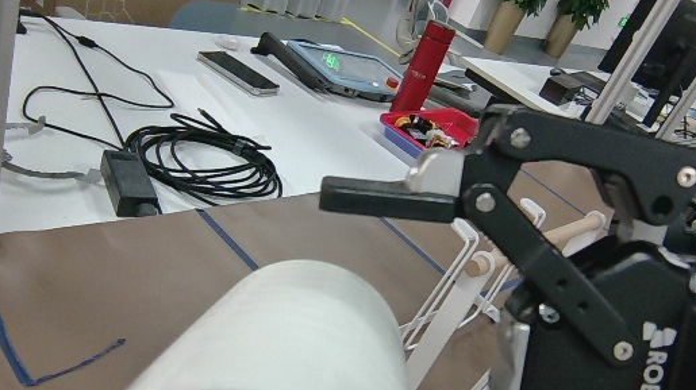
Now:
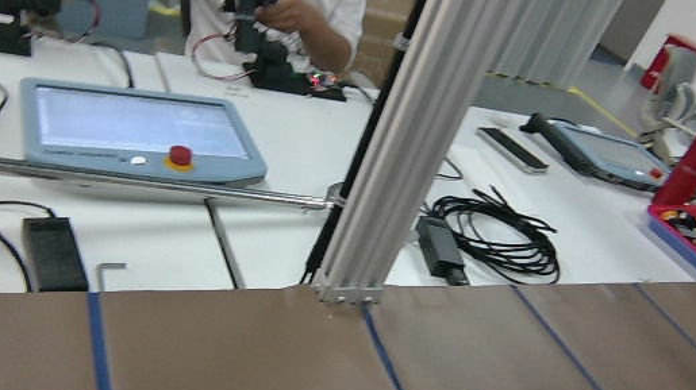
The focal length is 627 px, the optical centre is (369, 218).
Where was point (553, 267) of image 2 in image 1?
[274, 186]
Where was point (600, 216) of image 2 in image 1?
[334, 131]
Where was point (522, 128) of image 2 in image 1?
[253, 51]
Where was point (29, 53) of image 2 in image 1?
out of view
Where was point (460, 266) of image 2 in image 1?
[151, 200]
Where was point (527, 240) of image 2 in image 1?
[243, 162]
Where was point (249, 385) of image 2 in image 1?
out of view
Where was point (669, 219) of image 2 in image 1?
[402, 125]
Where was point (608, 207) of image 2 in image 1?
[344, 121]
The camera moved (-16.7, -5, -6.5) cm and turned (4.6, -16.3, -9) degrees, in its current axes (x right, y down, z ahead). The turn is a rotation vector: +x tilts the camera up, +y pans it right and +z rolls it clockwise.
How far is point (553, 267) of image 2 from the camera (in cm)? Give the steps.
Same point in image 1: (274, 186)
Lens distortion: small
Corrected for the turn = (274, 186) rotated by (-4.6, 16.3, 9) degrees = (455, 236)
Disparity in x = 455 − 553 = -98 px
Pixels from centre = 455 − 369 = 86 px
Depth = (focal length × move right − pixels from centre × move ahead) ÷ disparity = (627 × (-16.7) − 86 × (-6.5)) ÷ (-98) = (-10470.9 − (-559)) ÷ (-98) = -9911.9 ÷ (-98) = 101.1 cm
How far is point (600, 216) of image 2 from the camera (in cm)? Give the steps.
Same point in image 1: (334, 131)
Lens distortion: small
Corrected for the turn = (334, 131) rotated by (-4.6, 16.3, 9) degrees = (524, 190)
Disparity in x = 524 − 600 = -76 px
Pixels from centre = 524 − 369 = 155 px
Depth = (focal length × move right − pixels from centre × move ahead) ÷ disparity = (627 × (-16.7) − 155 × (-6.5)) ÷ (-76) = (-10470.9 − (-1007.5)) ÷ (-76) = -9463.4 ÷ (-76) = 124.5 cm
